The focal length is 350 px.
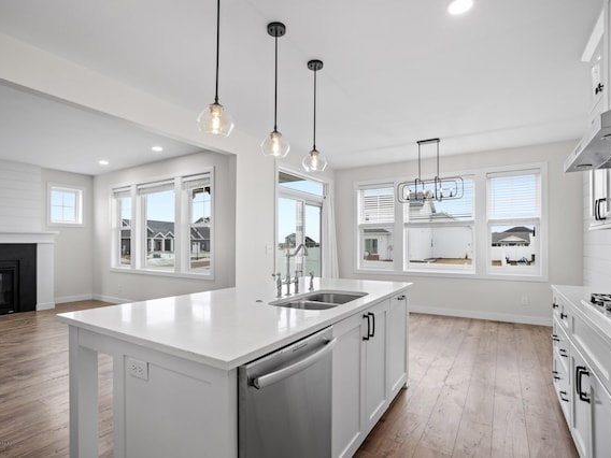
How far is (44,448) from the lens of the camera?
2031mm

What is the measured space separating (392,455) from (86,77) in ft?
11.9

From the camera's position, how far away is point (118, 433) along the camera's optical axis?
1427mm

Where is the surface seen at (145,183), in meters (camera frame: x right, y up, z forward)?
(-2.88, 0.82, 6.18)

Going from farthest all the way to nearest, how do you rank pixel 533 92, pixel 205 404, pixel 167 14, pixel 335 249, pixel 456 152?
pixel 335 249 → pixel 456 152 → pixel 533 92 → pixel 167 14 → pixel 205 404

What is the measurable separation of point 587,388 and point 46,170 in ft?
26.9

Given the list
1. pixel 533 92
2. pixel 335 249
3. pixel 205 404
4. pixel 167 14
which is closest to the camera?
pixel 205 404

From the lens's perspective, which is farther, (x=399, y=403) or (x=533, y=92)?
(x=533, y=92)

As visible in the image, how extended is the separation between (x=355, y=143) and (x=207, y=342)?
443 centimetres

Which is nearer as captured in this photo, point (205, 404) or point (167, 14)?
point (205, 404)

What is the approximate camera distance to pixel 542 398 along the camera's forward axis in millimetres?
2847

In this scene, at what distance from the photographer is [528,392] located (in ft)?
9.66

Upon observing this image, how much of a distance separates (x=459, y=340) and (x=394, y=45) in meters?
3.49

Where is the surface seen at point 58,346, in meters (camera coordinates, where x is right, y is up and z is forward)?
(-2.90, -1.38, 3.99)

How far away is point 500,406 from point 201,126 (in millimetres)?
2912

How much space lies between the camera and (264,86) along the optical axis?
331 cm

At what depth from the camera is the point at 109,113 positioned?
3.09 metres

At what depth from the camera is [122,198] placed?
676cm

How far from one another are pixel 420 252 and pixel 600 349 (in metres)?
4.82

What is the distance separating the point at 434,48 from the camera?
8.88 feet

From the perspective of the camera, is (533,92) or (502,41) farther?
(533,92)

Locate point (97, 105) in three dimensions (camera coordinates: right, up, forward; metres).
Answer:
(-1.82, 1.07, 2.98)

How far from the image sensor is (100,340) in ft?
5.00
